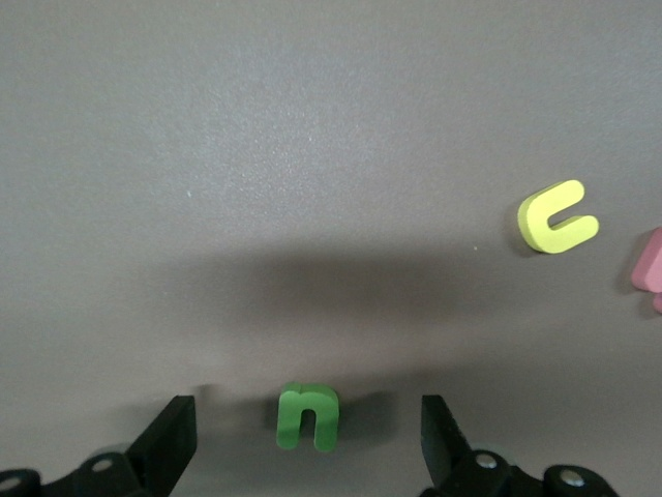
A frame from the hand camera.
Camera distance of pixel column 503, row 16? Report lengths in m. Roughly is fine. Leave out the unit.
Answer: 0.15
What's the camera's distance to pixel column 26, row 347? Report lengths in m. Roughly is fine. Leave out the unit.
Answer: 0.16
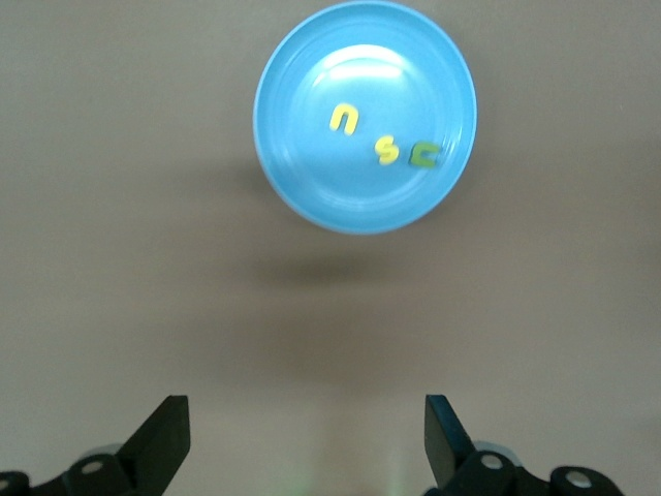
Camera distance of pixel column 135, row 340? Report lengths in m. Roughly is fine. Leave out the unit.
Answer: 0.46
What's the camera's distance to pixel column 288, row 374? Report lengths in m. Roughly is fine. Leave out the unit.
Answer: 0.48
